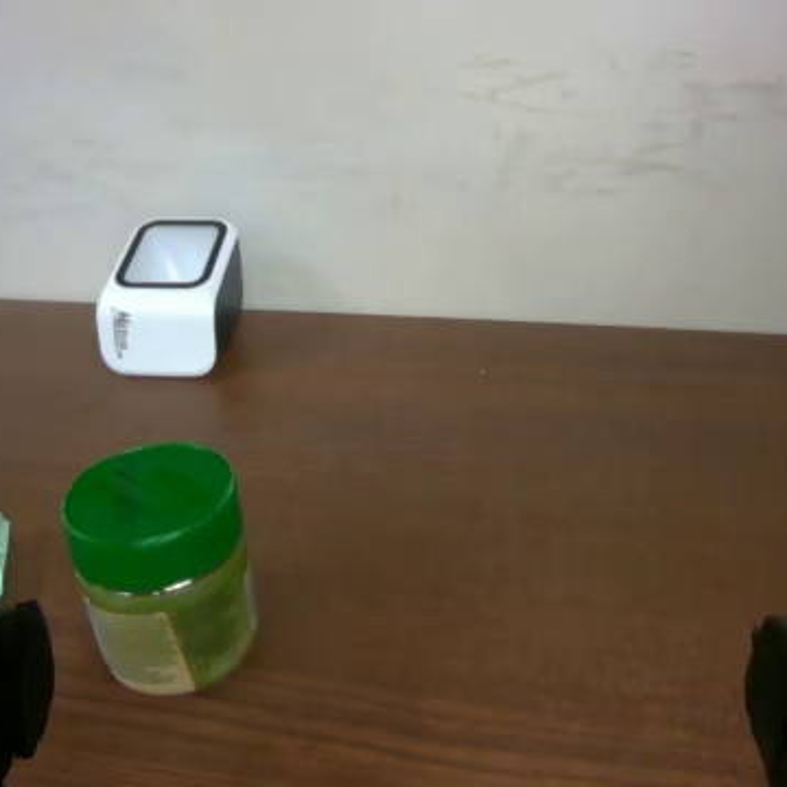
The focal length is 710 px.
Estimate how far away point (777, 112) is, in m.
0.52
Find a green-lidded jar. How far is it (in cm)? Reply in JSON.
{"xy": [151, 512], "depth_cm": 26.0}
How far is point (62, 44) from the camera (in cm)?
57.5
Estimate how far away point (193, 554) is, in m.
0.26
